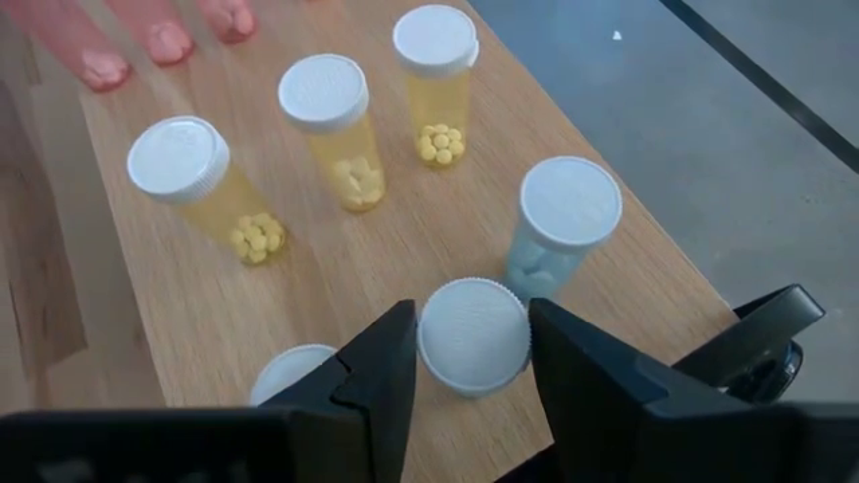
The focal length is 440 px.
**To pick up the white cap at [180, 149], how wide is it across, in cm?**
It measures about 2.6 cm.

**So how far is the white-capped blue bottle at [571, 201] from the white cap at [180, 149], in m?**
About 0.109 m.

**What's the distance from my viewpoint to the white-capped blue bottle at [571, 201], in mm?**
I'd say 112 mm.

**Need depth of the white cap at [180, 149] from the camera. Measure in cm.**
Roughly 12.2 cm from the viewpoint.

